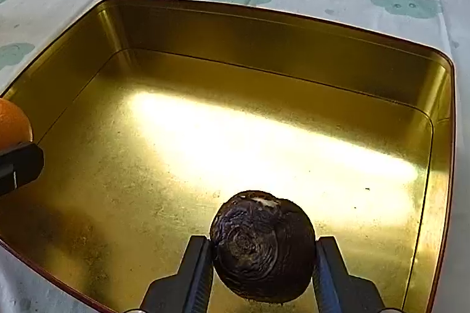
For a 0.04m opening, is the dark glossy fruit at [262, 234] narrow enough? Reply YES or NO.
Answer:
YES
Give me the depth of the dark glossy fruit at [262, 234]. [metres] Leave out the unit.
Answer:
0.109
